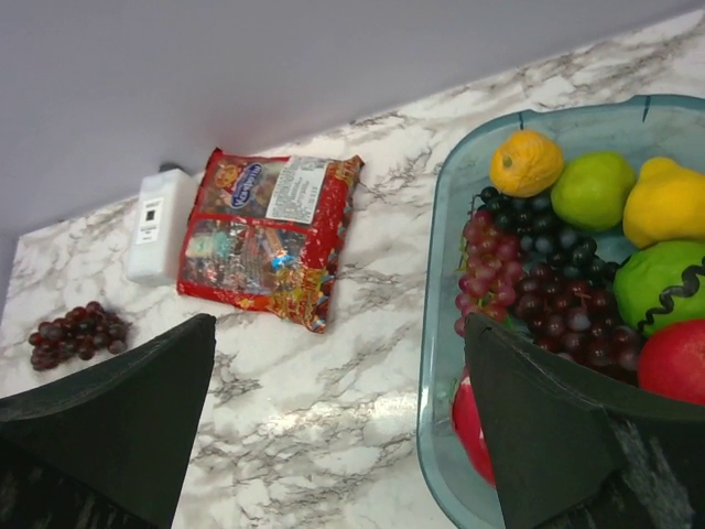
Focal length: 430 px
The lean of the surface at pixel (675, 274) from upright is 78 degrees.
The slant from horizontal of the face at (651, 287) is 33 degrees.
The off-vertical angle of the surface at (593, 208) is 50 degrees.
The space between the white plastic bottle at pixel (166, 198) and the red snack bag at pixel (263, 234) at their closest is 0.02 m.
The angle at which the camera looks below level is 61 degrees.
